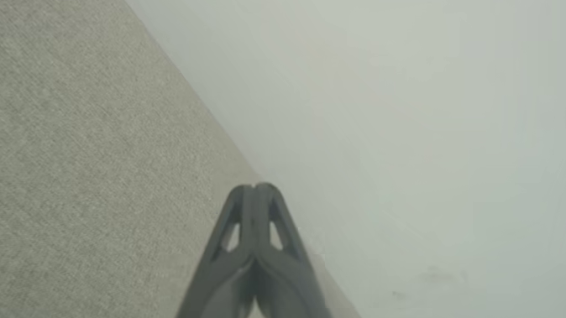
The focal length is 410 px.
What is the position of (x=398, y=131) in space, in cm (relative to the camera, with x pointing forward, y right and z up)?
(68.6, 19.0, 4.7)

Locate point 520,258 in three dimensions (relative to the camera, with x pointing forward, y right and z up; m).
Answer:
(0.838, 0.482, -0.202)

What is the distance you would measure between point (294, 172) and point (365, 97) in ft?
0.586

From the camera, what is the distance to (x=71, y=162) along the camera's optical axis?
211 mm

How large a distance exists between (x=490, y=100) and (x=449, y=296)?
0.465 m

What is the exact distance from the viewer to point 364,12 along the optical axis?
1.920 ft

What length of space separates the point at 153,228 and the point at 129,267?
3.3cm

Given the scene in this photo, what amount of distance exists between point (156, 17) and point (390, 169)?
0.452m

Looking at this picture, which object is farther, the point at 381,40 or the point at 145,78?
the point at 381,40

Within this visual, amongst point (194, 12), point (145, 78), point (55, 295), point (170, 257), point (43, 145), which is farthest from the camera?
point (194, 12)

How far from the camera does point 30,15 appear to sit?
0.758 feet

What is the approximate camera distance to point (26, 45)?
0.714 ft

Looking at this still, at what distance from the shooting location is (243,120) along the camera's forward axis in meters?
0.672

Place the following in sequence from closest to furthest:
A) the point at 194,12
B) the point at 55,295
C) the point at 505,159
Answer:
the point at 55,295 → the point at 194,12 → the point at 505,159

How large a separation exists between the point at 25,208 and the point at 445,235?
771 millimetres

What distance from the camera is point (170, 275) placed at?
24.0 centimetres

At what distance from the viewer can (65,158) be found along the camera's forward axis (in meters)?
0.209

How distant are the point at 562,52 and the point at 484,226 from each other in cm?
34.2

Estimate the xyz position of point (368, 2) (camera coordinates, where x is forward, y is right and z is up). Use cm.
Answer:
(57.7, 11.8, 21.8)

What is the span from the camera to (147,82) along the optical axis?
1.028 feet

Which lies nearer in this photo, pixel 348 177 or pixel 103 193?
pixel 103 193

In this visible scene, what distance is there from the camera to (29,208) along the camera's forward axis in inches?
7.05

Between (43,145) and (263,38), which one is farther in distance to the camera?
(263,38)
